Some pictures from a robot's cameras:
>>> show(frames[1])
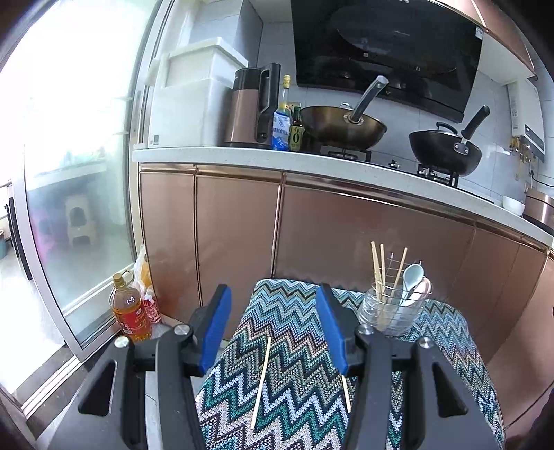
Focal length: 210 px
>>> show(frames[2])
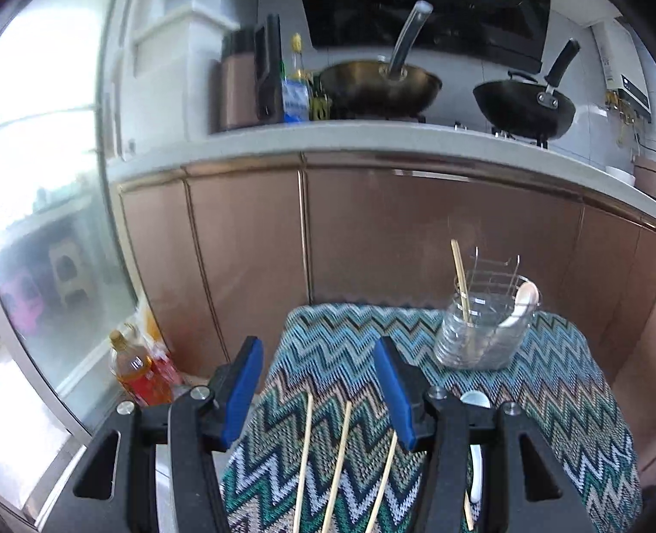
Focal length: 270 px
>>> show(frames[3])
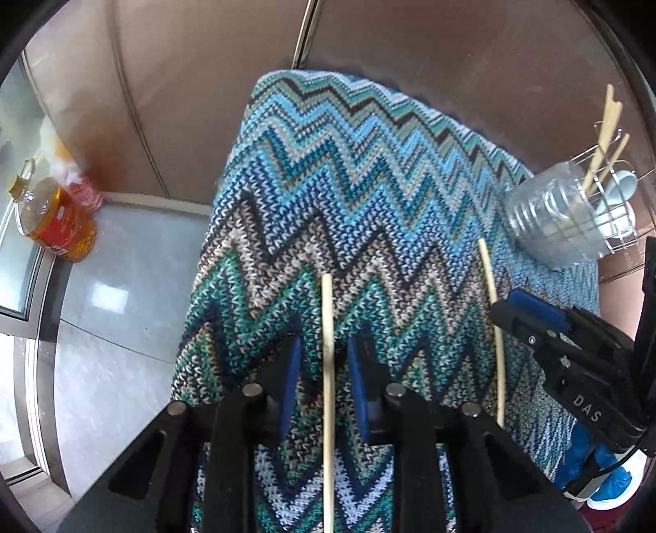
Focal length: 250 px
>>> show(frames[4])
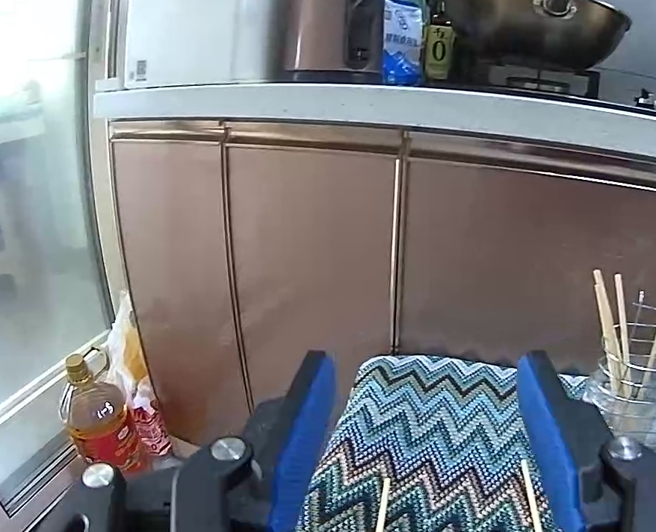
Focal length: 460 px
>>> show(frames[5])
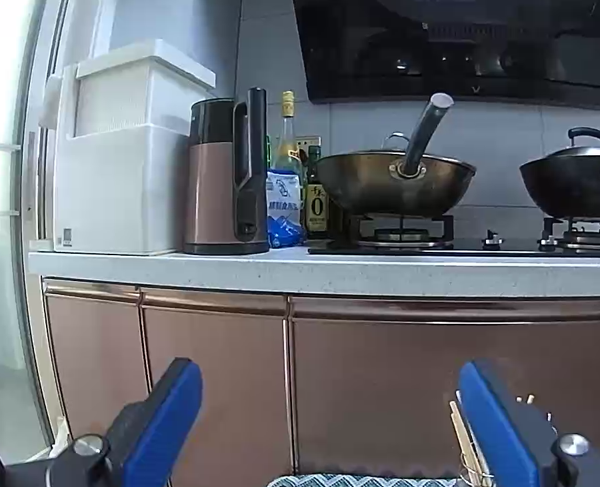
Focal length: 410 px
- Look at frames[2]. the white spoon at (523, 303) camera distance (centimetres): 29.0
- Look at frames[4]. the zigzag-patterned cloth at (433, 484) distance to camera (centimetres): 39.6
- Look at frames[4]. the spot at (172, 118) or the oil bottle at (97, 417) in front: spot at (172, 118)
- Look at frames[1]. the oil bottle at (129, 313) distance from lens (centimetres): 67.0
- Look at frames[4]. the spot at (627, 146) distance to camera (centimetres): 40.3
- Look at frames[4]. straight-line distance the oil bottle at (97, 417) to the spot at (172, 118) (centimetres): 58.0
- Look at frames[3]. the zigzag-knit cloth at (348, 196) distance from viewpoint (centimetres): 15.5
